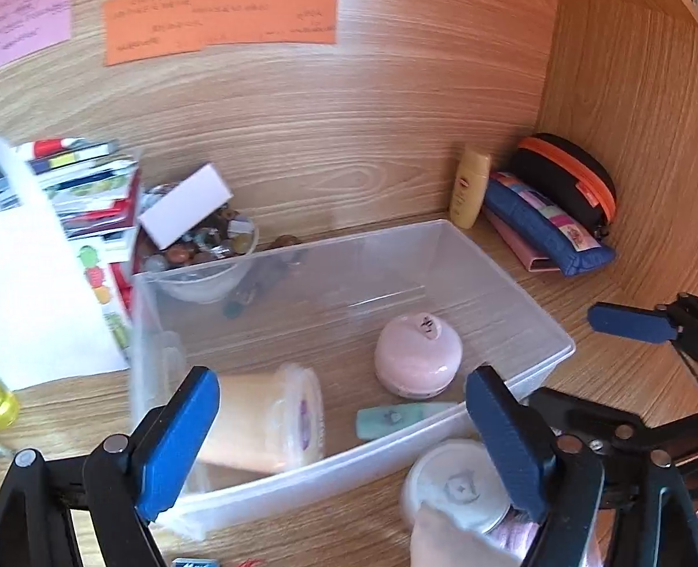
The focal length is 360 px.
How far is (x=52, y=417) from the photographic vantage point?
19.3 centimetres

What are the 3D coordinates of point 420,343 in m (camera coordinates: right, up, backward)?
(0.048, -0.040, -0.235)

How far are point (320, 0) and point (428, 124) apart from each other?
0.618 ft

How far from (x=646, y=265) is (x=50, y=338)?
0.608 meters

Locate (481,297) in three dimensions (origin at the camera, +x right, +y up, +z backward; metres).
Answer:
(0.107, -0.011, -0.276)

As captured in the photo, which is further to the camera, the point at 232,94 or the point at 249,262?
the point at 232,94

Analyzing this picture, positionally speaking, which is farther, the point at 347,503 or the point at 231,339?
the point at 231,339

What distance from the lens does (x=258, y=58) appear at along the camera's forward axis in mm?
261

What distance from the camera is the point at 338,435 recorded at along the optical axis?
22.3 cm

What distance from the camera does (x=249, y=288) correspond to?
0.911ft

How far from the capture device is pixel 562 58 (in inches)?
13.54

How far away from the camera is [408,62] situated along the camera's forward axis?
31.7 cm

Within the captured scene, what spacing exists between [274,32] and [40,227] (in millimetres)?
243

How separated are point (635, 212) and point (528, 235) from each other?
0.156m

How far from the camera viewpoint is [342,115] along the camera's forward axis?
331mm

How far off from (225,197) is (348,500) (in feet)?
0.760

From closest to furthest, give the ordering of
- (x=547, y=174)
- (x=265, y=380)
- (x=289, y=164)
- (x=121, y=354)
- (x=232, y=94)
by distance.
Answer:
(x=265, y=380) < (x=121, y=354) < (x=232, y=94) < (x=289, y=164) < (x=547, y=174)

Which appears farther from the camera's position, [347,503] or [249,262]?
[249,262]

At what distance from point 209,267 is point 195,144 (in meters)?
0.135

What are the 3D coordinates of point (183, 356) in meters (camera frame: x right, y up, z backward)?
(-0.129, -0.058, -0.253)

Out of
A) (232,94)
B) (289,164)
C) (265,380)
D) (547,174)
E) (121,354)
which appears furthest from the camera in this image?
(547,174)

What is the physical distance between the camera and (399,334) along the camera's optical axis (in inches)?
9.53

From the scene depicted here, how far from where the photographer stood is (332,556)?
6.29 inches
